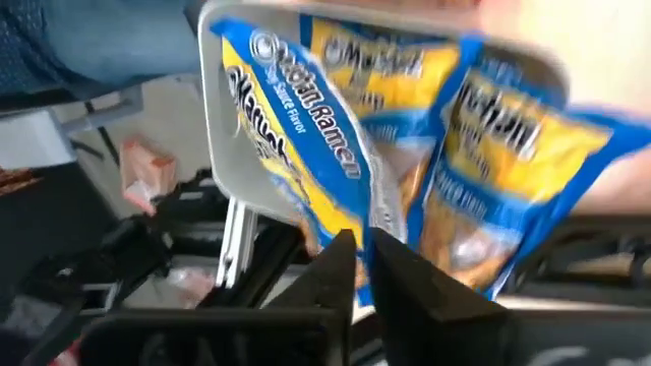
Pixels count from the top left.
Which is closest to the camera between the blue-and-yellow packet near column 304, row 142 and the point at column 347, row 285?
a) the point at column 347, row 285
b) the blue-and-yellow packet near column 304, row 142
Answer:
a
Compute the depth of the point at column 66, row 55 in camera coordinates.
a) 0.571 m
b) 1.682 m
c) 2.888 m
d) 0.980 m
Answer:
a
Which is closer to where the photo was taken from, the point at column 593, row 52 or the point at column 497, row 247?
a) the point at column 497, row 247
b) the point at column 593, row 52
Answer:
a
distance from the point at column 593, row 94 to the blue-and-yellow packet near column 304, row 142?
a) 0.084 m
b) 0.389 m
c) 0.181 m
Answer:
c
camera to the point at column 369, row 204 distance pls
a) 0.090 m
b) 0.130 m
Answer:
b
How far off is the point at column 593, row 94 from whoever took this picture?
a) 0.120 m
b) 0.194 m
Answer:
b
